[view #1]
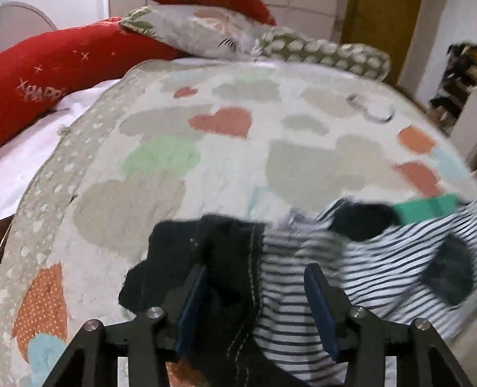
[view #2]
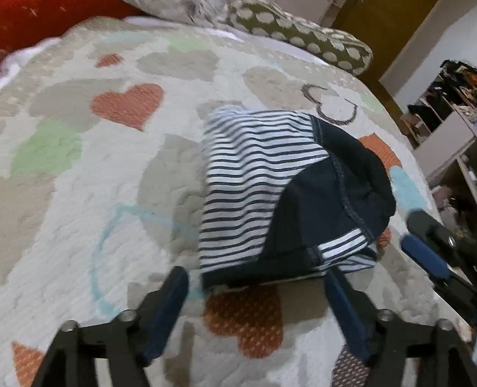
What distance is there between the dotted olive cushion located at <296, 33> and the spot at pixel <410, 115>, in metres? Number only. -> 1.930
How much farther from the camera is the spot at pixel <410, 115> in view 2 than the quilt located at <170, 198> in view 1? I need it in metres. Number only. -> 1.415
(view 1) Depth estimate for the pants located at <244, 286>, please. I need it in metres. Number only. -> 0.114
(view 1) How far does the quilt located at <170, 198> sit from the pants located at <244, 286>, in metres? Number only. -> 0.128
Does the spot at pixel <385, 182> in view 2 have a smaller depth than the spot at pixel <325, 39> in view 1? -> yes
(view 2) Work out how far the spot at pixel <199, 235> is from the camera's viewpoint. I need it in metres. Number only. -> 0.166
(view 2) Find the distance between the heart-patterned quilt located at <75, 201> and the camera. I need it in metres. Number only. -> 0.152
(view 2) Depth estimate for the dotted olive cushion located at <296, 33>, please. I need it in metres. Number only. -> 0.464
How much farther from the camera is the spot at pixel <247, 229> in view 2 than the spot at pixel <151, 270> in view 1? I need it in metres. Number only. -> 0.025
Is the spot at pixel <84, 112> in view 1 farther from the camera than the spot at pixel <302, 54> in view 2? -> no
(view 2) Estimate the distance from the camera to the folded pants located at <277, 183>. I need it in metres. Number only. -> 0.166
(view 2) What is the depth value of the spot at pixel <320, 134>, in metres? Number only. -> 0.187
